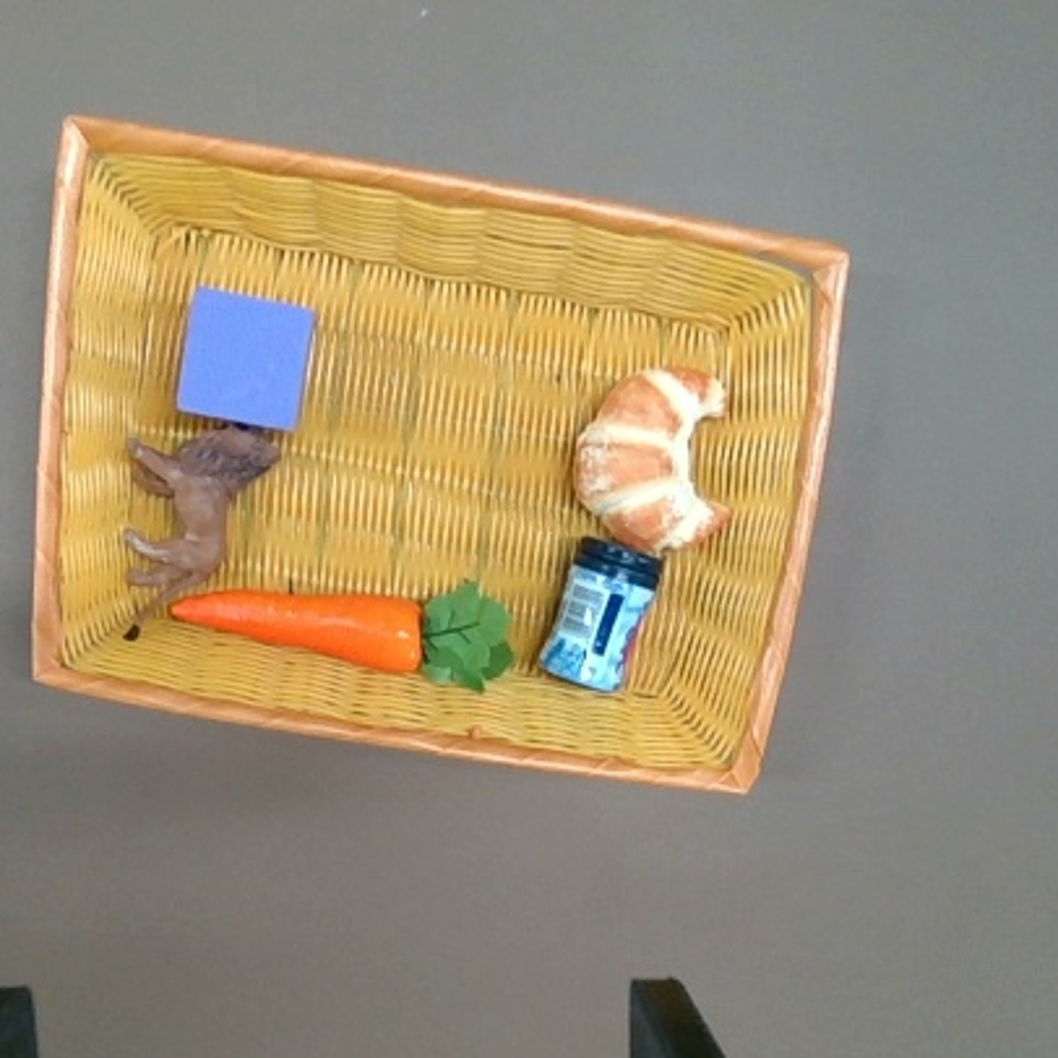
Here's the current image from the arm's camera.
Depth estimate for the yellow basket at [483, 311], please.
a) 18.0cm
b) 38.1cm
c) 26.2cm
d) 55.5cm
d
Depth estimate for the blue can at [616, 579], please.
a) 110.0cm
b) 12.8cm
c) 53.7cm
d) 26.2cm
c
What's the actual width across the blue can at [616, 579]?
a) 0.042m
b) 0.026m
a
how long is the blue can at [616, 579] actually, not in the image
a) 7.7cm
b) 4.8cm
a
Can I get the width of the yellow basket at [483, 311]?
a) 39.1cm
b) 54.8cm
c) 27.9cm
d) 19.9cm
a
